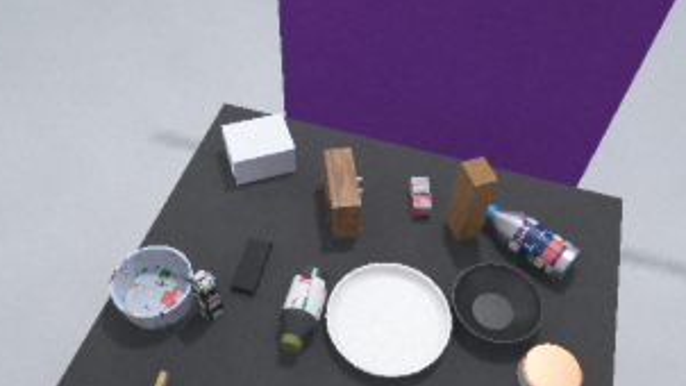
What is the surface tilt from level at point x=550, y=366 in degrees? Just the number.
0
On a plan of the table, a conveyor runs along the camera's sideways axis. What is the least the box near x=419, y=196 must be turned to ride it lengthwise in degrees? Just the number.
90
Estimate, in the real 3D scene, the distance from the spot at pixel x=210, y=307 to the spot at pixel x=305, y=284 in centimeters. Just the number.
14.6
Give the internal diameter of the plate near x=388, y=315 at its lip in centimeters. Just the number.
18.1
